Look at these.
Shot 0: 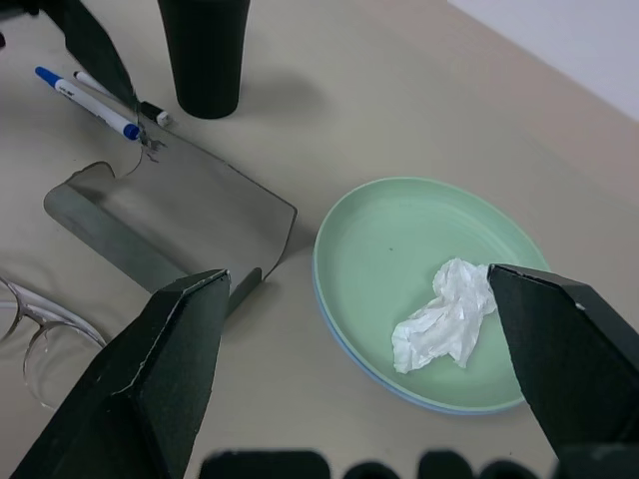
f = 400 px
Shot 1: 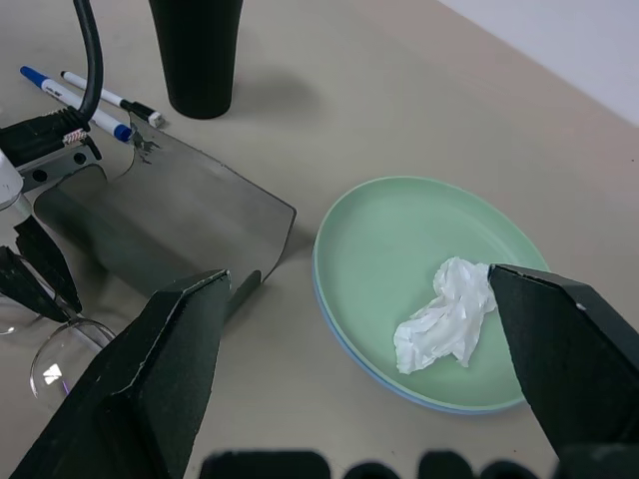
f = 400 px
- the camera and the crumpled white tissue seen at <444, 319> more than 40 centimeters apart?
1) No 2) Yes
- 1
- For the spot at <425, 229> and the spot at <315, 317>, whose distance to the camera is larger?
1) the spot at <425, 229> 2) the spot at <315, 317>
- 1
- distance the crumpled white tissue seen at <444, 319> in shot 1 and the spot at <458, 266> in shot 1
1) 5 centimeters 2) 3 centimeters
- 1
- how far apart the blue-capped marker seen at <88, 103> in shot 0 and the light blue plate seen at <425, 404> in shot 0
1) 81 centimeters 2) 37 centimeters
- 2
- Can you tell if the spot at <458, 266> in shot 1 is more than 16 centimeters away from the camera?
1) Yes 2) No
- 1
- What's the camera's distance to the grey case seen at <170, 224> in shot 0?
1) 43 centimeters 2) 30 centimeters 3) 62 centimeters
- 2
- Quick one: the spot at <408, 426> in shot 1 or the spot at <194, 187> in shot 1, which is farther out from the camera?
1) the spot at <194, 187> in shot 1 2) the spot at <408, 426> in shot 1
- 1
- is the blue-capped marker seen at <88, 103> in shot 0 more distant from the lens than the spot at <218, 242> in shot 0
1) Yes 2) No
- 1
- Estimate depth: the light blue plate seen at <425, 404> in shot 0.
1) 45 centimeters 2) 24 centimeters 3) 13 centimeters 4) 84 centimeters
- 2
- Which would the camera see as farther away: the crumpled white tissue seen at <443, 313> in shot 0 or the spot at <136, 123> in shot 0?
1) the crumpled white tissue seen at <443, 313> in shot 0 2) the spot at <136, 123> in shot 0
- 2
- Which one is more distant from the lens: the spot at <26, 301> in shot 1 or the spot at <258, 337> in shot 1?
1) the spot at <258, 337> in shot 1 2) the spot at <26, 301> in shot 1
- 1
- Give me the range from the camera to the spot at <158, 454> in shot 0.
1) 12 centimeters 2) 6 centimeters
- 2
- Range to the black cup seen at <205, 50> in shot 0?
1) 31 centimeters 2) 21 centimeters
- 1
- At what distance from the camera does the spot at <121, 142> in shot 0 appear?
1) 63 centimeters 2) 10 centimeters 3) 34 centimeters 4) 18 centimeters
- 3
